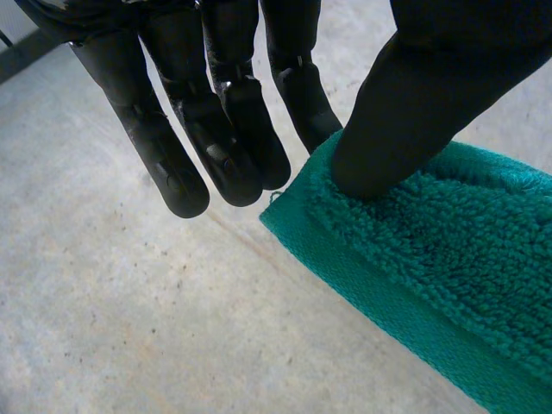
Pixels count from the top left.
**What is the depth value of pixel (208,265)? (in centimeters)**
75.1 centimeters

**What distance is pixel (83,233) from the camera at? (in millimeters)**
827 millimeters

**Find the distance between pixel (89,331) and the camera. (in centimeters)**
71.3 centimeters

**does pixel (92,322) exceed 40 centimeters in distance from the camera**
Yes

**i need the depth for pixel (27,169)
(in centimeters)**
94.5 centimeters

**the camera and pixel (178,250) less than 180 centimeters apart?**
Yes

